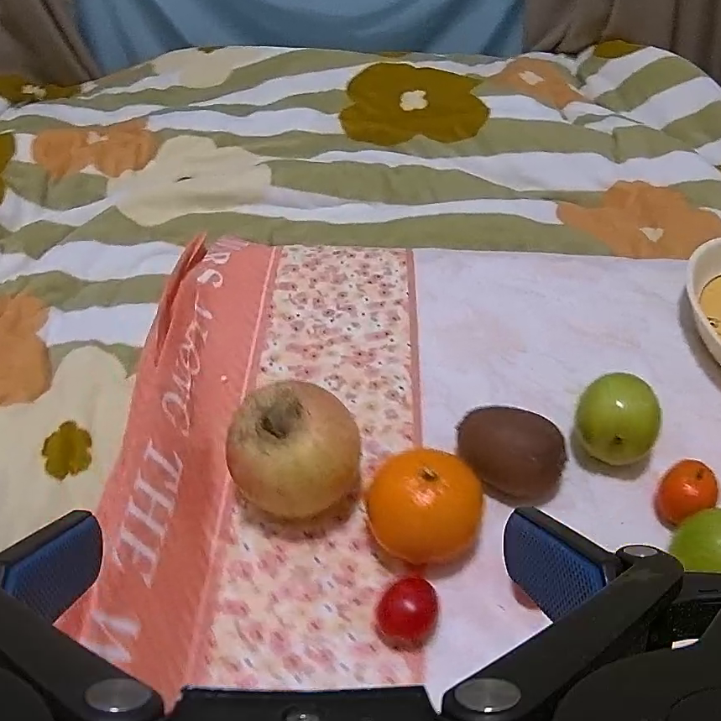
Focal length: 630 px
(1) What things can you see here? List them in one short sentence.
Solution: I can see a yellowish apple, an orange, a brown kiwi, round green fruits, small red and orange fruits, part of a bowl, a cloth, bedding and a gripper.
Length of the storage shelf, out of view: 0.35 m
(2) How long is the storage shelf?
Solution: 0.35 m
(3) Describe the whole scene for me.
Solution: Several pieces of fruit are spread over a pink and white cloth, with patterned bedding behind it. Part of a pale bowl shows at the right edge. The dark jaws of a gripper reach in from the bottom of the view.
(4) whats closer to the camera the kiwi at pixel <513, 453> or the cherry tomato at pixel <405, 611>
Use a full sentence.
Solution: Comparing the kiwi at pixel <513, 453> and the cherry tomato at pixel <405, 611>, the smaller distance from the camera belongs to the cherry tomato.
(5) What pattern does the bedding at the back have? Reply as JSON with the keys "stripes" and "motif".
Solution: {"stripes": "green and white", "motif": "flowers"}
